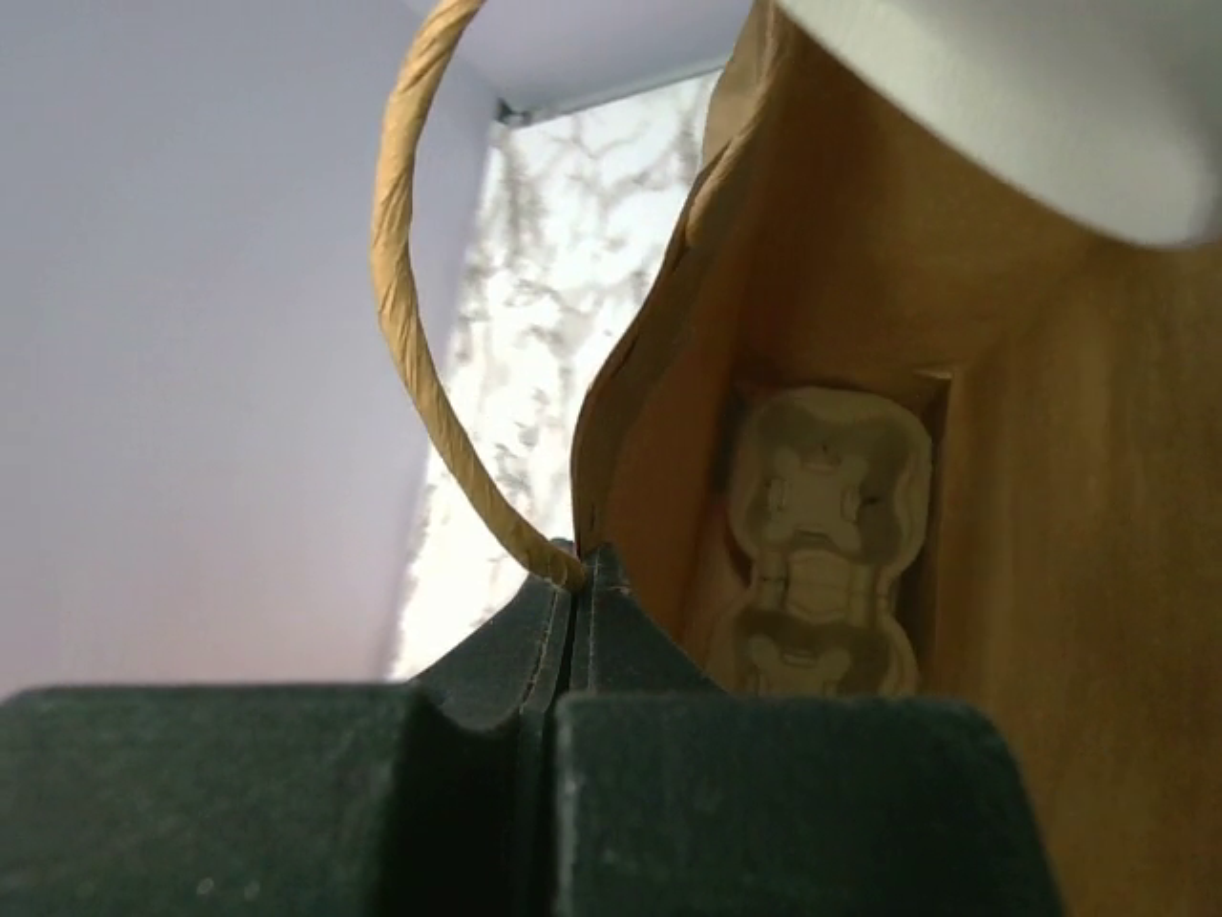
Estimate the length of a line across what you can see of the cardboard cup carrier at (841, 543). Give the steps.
Real size ≈ 7.4 cm
Endpoints: (732, 536), (919, 549)
Apparent size = √((919 - 732)² + (549 - 536)²) = 187 px
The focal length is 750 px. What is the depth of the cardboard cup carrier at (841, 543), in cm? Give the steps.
Depth = focal length · real size / apparent size = 750 · 7.4 / 187 = 29.7 cm
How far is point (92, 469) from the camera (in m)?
0.438
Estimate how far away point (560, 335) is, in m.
0.619
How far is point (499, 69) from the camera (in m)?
0.710
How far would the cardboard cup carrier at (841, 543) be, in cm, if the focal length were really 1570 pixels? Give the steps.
Depth = focal length · real size / apparent size = 1570 · 7.4 / 187 = 62.1 cm
